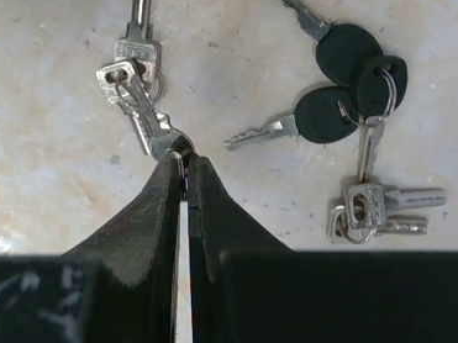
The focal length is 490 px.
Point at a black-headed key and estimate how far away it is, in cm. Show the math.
Location: (369, 89)
Edge pixels: (379, 57), (379, 115)
Apparent span = 115 - 57 = 58 px
Actual span: about 2.2 cm
Distance = focal length * actual span / apparent span = 490 * 2.2 / 58 = 18.6 cm
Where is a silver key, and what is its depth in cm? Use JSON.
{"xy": [136, 46], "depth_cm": 19.1}
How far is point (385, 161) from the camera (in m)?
0.195
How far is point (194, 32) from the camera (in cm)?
19.1
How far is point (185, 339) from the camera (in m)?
0.086
